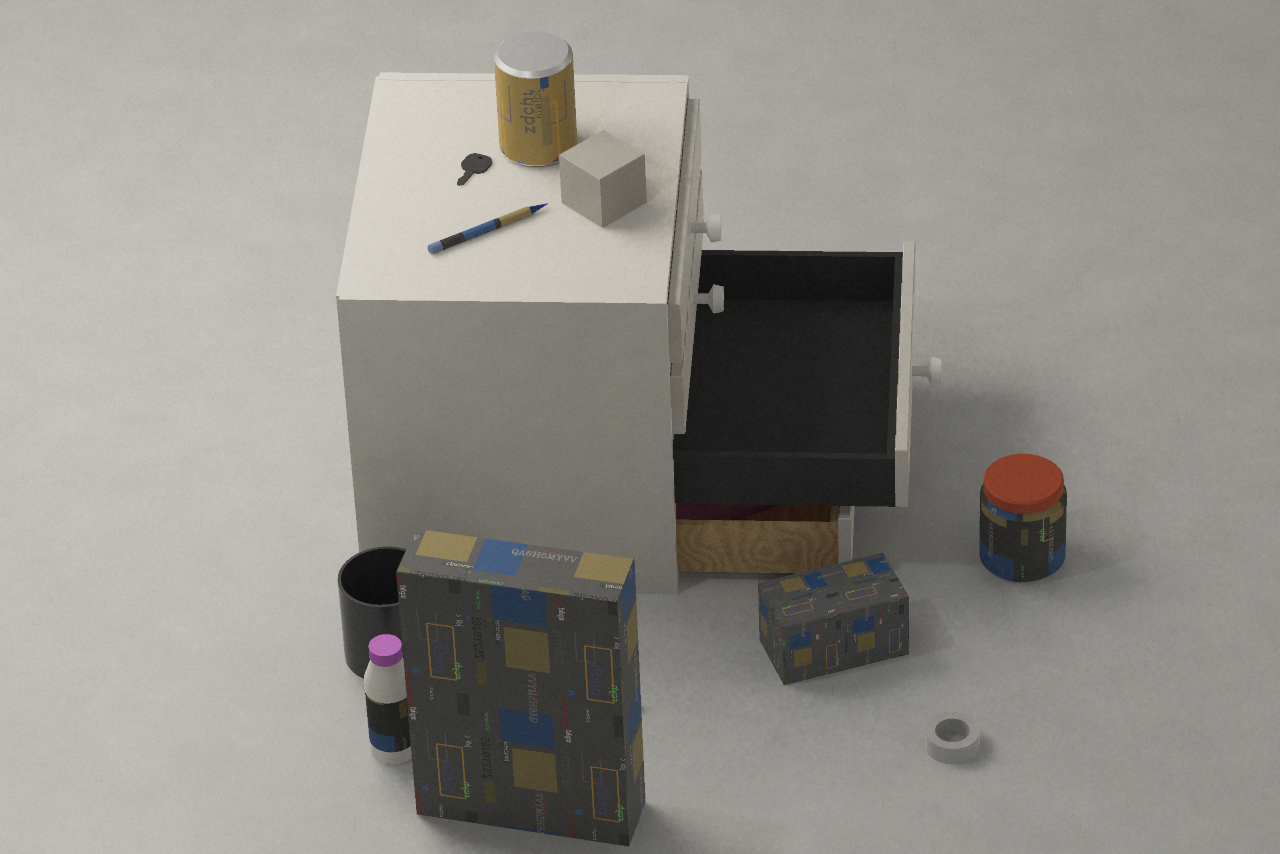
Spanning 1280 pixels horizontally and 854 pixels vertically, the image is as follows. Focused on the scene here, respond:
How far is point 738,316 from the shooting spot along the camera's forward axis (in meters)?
5.003

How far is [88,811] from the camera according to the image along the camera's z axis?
4.624m

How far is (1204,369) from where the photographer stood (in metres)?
5.072

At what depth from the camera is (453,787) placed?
179.98 inches

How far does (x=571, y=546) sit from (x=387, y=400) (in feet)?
0.786

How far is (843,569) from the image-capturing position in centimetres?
474.0

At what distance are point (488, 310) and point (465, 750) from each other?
407 mm

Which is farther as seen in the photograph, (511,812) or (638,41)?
(638,41)

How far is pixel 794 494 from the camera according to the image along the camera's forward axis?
4.770 m

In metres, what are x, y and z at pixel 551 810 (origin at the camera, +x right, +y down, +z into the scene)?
(-0.080, 0.345, 4.559)

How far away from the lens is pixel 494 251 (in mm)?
4683

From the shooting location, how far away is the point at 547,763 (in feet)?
14.838

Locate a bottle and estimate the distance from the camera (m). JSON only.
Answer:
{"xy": [387, 701], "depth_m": 4.611}

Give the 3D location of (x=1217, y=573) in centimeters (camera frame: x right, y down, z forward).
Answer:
(55.1, 14.0, 482.9)

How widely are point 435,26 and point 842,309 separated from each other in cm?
79.4

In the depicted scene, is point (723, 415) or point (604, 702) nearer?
point (604, 702)

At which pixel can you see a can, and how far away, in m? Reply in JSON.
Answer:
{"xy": [535, 98], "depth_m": 4.729}

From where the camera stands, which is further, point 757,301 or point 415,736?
point 757,301

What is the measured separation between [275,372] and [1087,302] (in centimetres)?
82.9
